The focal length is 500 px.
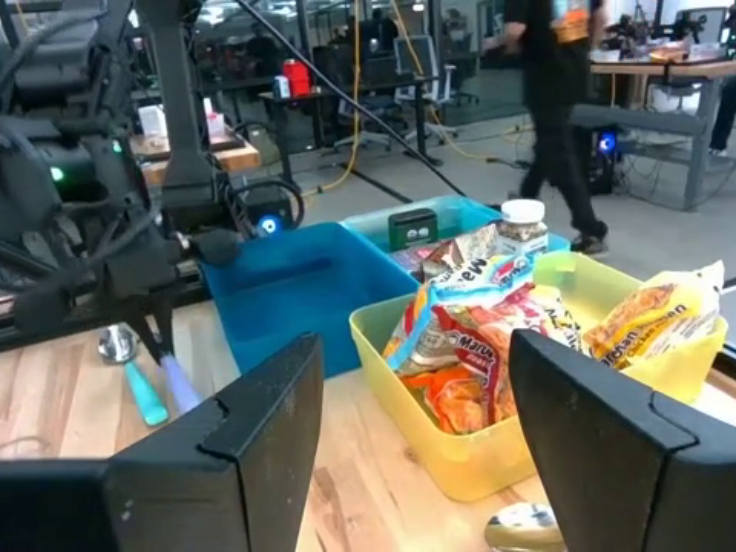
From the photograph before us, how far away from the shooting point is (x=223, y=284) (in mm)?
655

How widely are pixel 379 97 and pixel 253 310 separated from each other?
4.548 m

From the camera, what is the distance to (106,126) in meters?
0.381

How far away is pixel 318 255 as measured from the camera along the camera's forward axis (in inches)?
27.16

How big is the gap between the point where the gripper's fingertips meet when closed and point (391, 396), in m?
0.289

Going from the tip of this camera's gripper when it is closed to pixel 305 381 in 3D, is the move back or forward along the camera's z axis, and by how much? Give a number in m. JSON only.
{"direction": "back", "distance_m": 0.021}

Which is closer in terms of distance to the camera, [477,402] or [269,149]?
[477,402]

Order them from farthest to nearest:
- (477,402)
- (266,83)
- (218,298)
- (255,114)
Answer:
(255,114) > (266,83) > (218,298) > (477,402)

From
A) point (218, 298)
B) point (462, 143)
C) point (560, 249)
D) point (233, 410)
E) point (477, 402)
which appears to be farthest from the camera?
point (462, 143)

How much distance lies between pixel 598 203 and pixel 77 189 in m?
3.374

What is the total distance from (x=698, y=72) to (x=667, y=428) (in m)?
3.488

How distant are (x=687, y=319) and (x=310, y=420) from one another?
1.138 feet

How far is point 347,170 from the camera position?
14.796 ft

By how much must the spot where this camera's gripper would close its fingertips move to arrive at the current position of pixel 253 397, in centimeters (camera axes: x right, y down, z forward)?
(-3.0, 0.0, -3.4)

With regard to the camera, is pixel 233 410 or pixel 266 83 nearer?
pixel 233 410

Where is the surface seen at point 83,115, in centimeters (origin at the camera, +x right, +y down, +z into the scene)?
(-21.3, -12.0, 37.4)

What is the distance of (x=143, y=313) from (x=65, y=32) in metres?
0.233

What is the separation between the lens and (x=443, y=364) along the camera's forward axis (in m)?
0.387

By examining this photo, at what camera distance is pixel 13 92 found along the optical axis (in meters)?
0.373

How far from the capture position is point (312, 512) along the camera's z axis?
1.127 ft

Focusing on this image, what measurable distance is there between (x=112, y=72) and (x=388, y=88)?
4534mm

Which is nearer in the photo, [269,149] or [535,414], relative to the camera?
[535,414]

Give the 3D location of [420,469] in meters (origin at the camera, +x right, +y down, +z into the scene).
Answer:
(0.039, 0.142, 0.366)

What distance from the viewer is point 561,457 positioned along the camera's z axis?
8.3 centimetres

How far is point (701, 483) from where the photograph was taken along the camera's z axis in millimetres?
53

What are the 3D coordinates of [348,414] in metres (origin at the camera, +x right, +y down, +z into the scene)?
(-0.016, 0.119, 0.429)

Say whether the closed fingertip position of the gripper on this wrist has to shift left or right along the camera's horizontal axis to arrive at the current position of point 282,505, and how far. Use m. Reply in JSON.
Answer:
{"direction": "left", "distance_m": 0.026}
